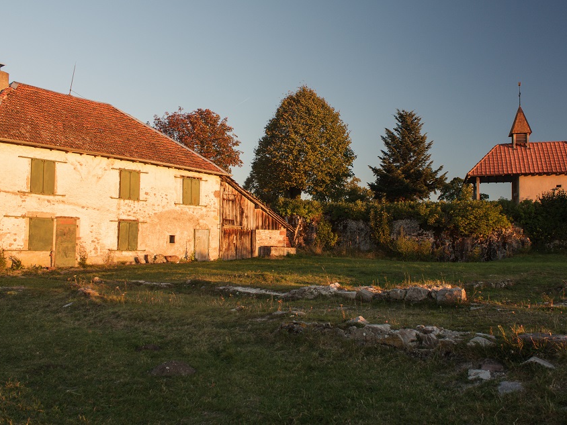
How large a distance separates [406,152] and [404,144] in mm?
782

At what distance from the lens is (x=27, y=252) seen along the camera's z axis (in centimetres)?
2181

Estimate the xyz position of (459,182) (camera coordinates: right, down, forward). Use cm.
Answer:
(1649, -284, 4321)

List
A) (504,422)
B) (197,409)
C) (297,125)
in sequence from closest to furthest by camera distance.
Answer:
(504,422) → (197,409) → (297,125)

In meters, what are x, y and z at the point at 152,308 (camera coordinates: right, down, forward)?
(-2.99, 2.20, 10.83)

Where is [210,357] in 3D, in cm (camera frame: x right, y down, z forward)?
(-110, 220, 715)

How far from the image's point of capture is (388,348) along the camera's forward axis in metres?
6.91

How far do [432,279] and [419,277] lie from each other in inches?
33.9

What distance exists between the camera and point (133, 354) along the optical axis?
7346 mm

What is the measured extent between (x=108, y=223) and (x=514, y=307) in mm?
20163

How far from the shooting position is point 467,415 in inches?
188

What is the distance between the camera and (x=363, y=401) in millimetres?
5261

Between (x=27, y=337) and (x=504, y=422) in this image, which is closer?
(x=504, y=422)

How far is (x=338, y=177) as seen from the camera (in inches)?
1767

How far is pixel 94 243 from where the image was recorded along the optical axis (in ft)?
78.6

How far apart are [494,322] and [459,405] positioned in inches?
138

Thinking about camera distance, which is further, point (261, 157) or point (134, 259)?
point (261, 157)

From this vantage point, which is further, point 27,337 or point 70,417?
point 27,337

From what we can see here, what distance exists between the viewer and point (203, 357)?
7.19m

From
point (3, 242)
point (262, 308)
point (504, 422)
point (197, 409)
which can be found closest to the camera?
point (504, 422)

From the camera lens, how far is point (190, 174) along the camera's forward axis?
2769 centimetres

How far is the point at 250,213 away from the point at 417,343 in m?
23.7

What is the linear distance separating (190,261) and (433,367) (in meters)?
22.2
